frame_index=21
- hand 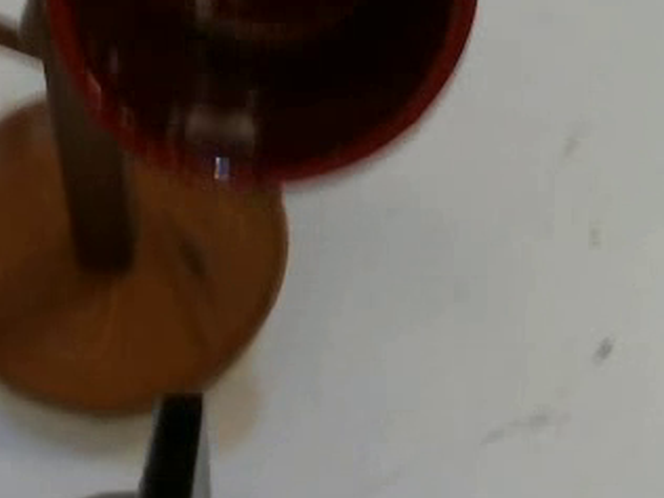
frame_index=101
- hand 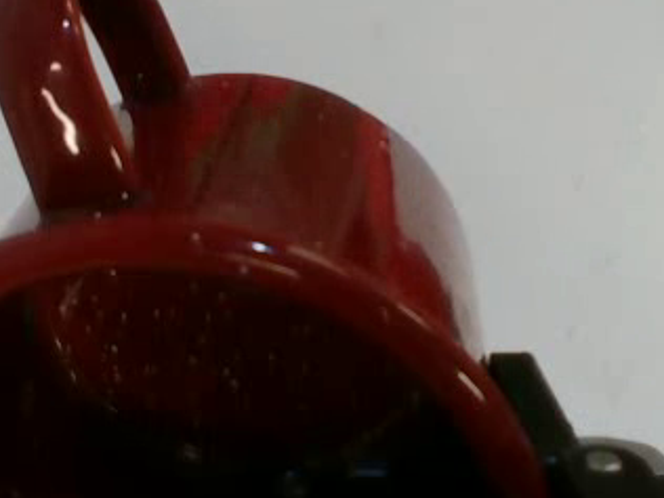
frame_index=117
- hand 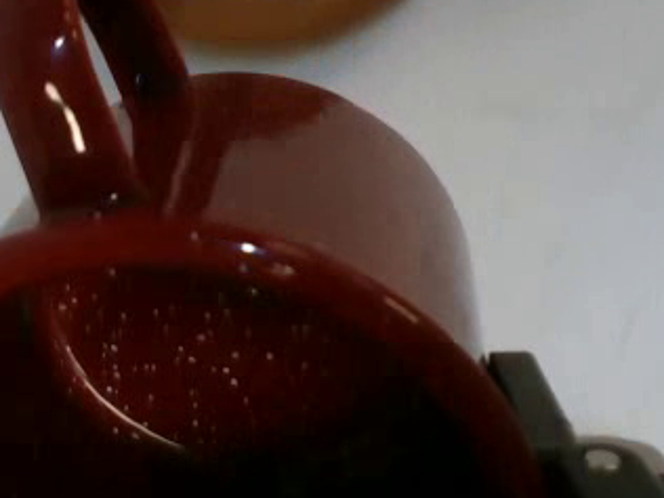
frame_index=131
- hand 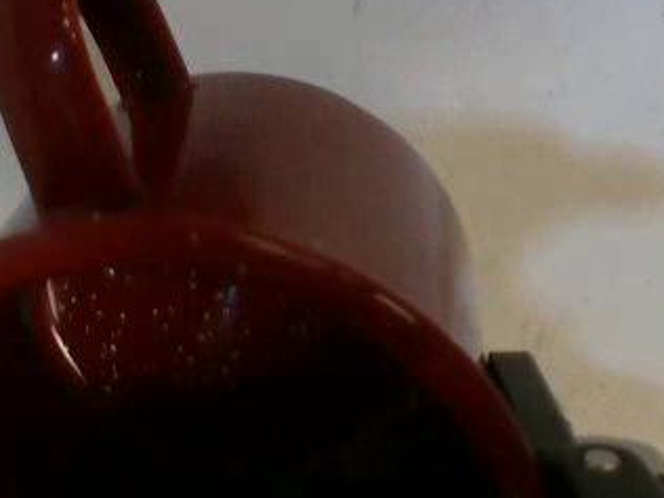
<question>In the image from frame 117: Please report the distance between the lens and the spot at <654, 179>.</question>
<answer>0.380 metres</answer>
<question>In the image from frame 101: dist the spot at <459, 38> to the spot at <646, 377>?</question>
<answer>0.165 metres</answer>
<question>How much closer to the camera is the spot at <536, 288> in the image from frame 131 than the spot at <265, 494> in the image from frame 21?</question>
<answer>0.188 metres</answer>
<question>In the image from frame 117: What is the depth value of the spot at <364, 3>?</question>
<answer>0.385 metres</answer>
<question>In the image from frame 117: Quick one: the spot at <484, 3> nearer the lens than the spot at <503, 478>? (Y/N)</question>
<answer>N</answer>
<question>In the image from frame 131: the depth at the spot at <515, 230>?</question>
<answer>0.295 metres</answer>
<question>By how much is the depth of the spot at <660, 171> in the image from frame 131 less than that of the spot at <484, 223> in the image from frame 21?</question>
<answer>0.259 metres</answer>
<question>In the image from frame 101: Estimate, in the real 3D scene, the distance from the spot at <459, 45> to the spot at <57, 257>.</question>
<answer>0.435 metres</answer>
